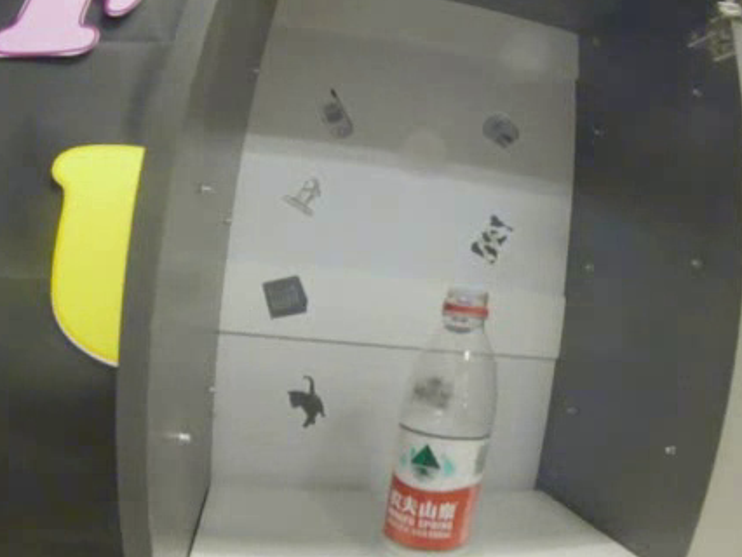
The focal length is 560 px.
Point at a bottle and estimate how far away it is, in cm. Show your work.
Location: (448, 404)
Endpoints: (399, 429), (487, 444)
Size in pixels = sqrt((487 - 399)**2 + (444 - 429)**2) = 89 px
Physical size ~ 6.0 cm
Distance = focal length * physical size / size in pixels = 560 * 6.0 / 89 = 37.8 cm
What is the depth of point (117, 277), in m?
0.618
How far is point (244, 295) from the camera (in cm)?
53.9
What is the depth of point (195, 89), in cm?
23.8
